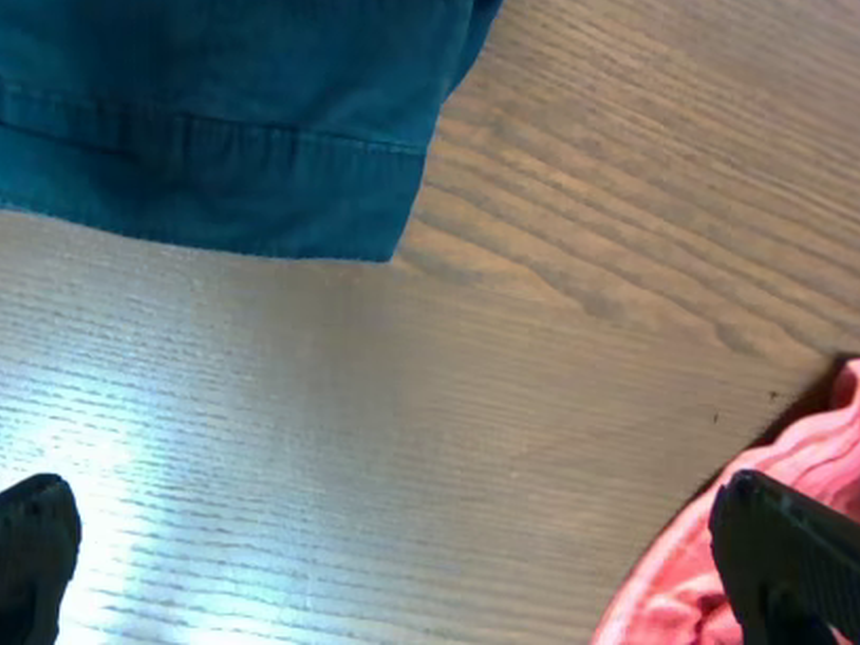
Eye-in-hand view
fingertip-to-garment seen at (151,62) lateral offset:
left by 2.7 in
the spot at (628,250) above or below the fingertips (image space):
above
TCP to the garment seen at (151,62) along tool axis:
4.9 in
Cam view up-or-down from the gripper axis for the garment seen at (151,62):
up
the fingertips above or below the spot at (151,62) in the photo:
below
